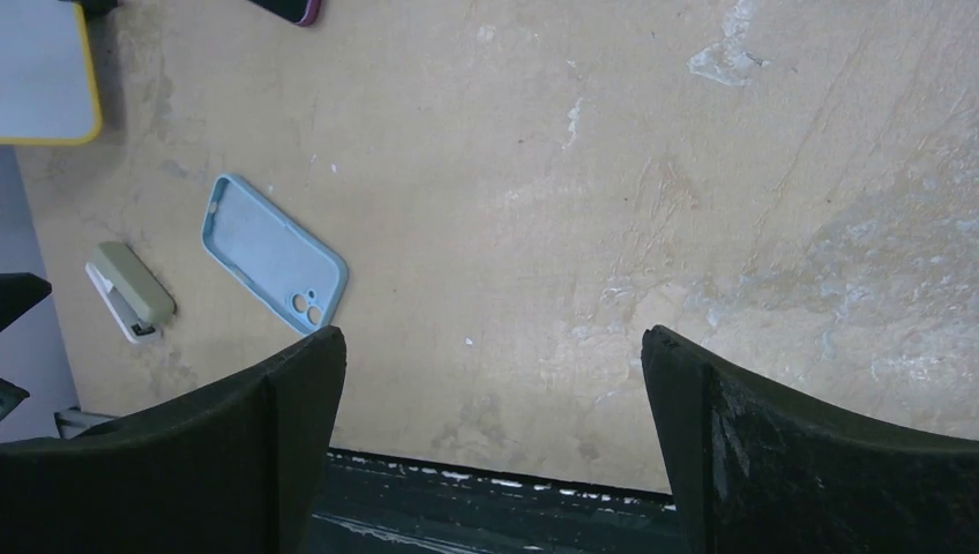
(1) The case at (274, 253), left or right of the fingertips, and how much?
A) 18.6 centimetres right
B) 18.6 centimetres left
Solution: B)
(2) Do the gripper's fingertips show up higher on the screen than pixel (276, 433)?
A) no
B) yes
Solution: B)
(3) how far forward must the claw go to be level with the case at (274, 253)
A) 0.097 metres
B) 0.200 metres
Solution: B)
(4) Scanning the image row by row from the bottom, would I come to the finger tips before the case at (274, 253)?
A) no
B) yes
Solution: B)
